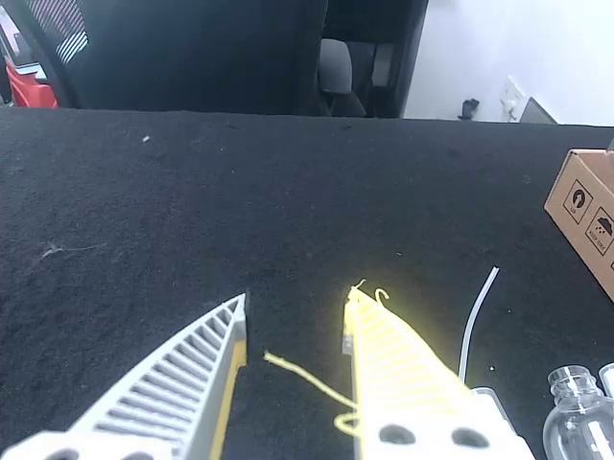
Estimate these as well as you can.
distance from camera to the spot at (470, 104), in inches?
68.3
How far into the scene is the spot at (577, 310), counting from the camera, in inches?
11.2
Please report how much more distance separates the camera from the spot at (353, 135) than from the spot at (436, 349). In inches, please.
8.0
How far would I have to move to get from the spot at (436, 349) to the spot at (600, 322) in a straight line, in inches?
4.4
